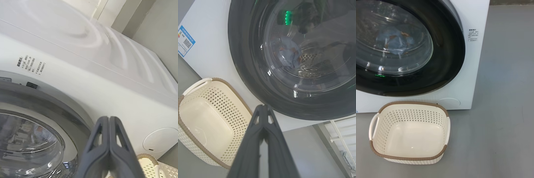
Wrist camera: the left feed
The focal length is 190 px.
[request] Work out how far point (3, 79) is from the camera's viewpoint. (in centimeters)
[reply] roughly 34.8 cm
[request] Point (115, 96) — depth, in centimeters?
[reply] roughly 39.1 cm
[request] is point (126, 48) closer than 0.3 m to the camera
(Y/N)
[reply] N
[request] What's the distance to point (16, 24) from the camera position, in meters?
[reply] roughly 0.353 m
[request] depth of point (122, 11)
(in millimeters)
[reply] roughly 1003 mm
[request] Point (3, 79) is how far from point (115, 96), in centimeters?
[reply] roughly 21.4 cm
